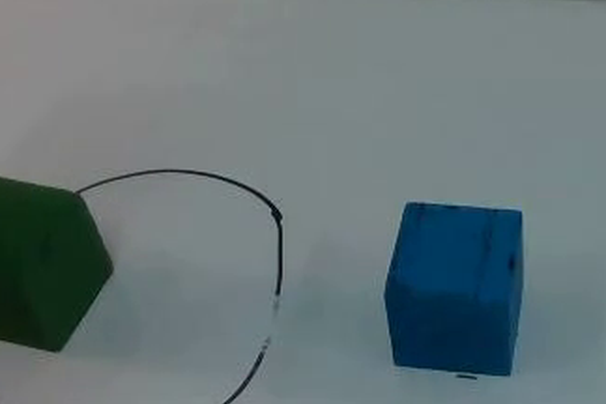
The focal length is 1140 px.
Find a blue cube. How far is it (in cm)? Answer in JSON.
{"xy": [453, 283], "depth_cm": 43.7}
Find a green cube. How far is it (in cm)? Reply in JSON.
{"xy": [17, 264], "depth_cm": 45.2}
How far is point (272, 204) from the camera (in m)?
0.542
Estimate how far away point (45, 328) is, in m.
0.474
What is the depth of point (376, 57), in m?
0.614
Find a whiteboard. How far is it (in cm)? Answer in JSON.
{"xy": [361, 96], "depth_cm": 59.2}
